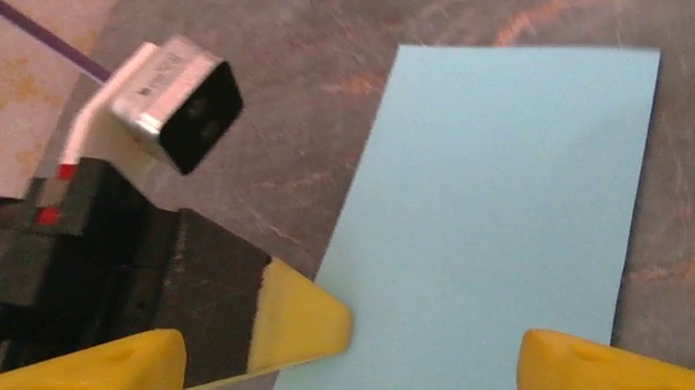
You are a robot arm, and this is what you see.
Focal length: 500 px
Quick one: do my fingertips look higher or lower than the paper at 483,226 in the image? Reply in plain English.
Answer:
The fingertips are lower in the image.
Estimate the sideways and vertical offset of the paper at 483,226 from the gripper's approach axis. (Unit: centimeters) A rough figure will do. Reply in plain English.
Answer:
To line the gripper up with the paper at 483,226 in its own frame, it should move 5 cm right and 3 cm down.
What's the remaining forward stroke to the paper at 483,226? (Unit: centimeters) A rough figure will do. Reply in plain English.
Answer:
Along the tool axis, the paper at 483,226 sits beyond the tool tip by 9 cm.
